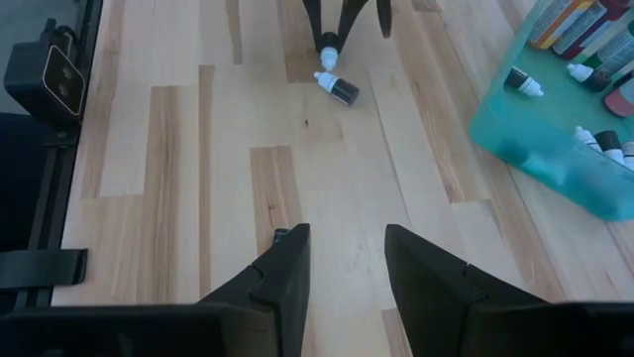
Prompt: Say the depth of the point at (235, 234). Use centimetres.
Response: Estimated at 25.8 centimetres.

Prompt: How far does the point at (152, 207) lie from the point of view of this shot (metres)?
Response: Maybe 0.257 metres.

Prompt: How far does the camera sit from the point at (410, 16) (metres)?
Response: Looks like 0.406 metres.

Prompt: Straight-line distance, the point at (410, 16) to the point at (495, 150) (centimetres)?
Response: Looks like 20.5 centimetres.

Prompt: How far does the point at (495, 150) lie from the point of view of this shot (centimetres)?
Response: Its depth is about 32.3 centimetres.

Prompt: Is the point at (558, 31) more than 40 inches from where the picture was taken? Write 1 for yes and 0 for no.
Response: 0

